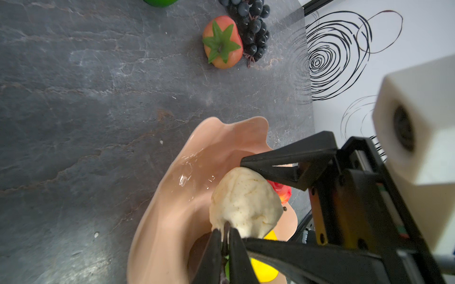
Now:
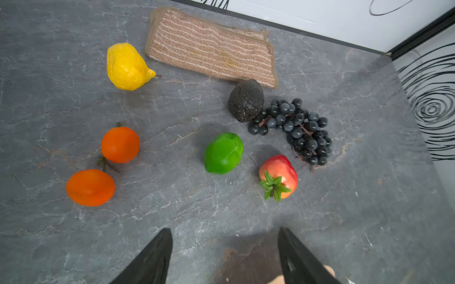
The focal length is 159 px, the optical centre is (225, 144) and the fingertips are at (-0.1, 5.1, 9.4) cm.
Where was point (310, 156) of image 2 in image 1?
[252, 42]
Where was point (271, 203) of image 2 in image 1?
[212, 79]
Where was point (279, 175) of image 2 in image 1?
[230, 27]
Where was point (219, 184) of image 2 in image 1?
[149, 25]
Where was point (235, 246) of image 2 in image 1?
[171, 109]
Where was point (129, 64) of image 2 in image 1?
out of view
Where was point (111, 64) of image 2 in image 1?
out of view
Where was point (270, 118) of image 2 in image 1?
out of view
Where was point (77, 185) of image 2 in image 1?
out of view
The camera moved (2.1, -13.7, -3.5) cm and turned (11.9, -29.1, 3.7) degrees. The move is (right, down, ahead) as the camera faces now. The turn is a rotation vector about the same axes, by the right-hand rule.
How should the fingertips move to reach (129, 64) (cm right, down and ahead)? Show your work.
Same point in image 1: out of view, so can't triangulate
Estimated depth ≈ 20.5 cm
Right of the camera ≈ -12.4 cm
Down from the camera ≈ -9.8 cm
Offset = (right, down, depth) − fingertips = (-12.4, -9.8, 20.5) − (-0.1, 5.1, 9.4) = (-12.3, -14.9, 11.1) cm
Would the fingertips close on that exact spot? no
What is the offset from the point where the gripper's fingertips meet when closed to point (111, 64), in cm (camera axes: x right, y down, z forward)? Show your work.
Same point in image 1: out of view, so can't triangulate
Estimated depth ≈ 20.4 cm
Right of the camera ≈ -14.8 cm
Down from the camera ≈ -9.6 cm
Offset = (right, down, depth) − fingertips = (-14.8, -9.6, 20.4) − (-0.1, 5.1, 9.4) = (-14.7, -14.7, 11.0) cm
Would the fingertips close on that exact spot? no
